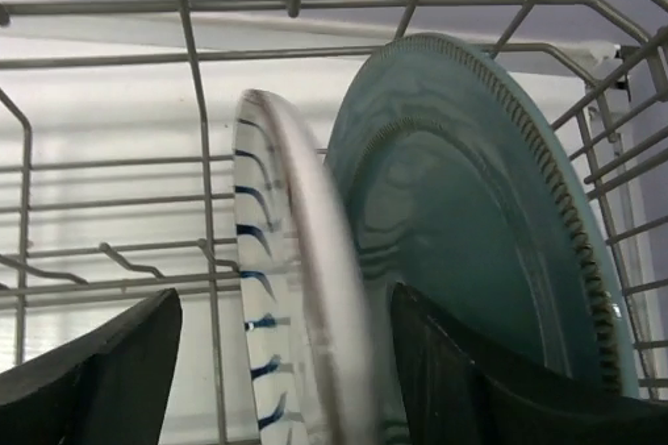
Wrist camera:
To grab the plate at pixel column 466, row 202, do I steer left or right?
Right, as far as I can tell.

Given the gripper's current pointing direction, how far ahead of the fingertips is the rack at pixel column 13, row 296 (m)? Round it.
Approx. 0.09 m.

Give the lateral move that would center the gripper on the rack. In m, please. Round it.
Something like 0.17 m to the left.

Give me the depth of the plate at pixel column 466, row 202. In m, please. Round it.
That's 0.15 m.

